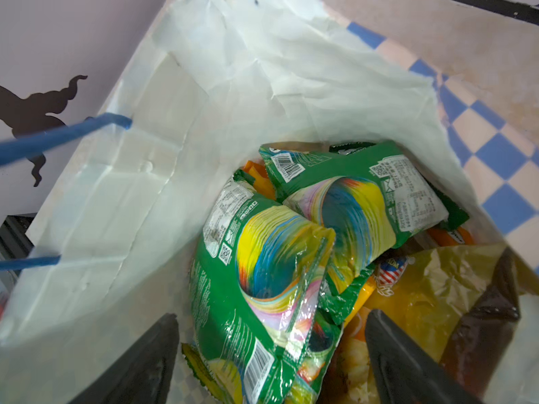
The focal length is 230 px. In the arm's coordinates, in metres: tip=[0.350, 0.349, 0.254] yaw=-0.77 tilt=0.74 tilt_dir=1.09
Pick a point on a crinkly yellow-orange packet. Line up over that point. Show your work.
Crinkly yellow-orange packet: at (423, 292)
Going straight down, the gripper lands at: (291, 304)
Gap right in the image ≈ 0.082 m
Gap up in the image ≈ 0.004 m
Image right, in the arm's axes = (cos(yaw), sin(yaw)) = (cos(-0.77), sin(-0.77)) = (0.718, -0.696)
Image up, in the arm's axes = (-sin(yaw), cos(yaw)) = (0.696, 0.718)
Move = gap right × image right + gap up × image up = 0.082 × (0.718, -0.696) + 0.004 × (0.696, 0.718) = (0.062, -0.054) m
Goal = tip + move = (0.350, 0.349) + (0.062, -0.054) = (0.412, 0.295) m
Distance to move = √(0.062² + (-0.054)²) = 0.082 m
Lined up to begin with (within 0.02 m)? 0.082 ≥ 0.02, so no
